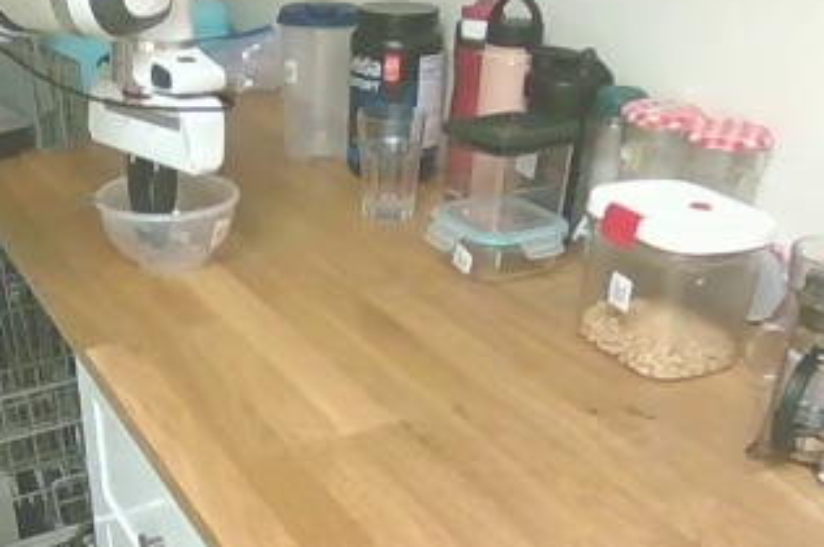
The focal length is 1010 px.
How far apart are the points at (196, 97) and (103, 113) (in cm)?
15.8
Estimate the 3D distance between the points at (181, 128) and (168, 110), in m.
0.029
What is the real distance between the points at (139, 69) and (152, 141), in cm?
7.9
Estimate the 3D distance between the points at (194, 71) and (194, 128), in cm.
5.6
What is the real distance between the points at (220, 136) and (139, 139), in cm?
10.4
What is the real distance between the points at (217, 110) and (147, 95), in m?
0.080
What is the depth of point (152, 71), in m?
1.011
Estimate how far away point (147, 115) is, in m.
1.067
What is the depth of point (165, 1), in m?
0.972
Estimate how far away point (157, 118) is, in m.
1.055
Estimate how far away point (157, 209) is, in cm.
110.4
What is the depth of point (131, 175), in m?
1.124
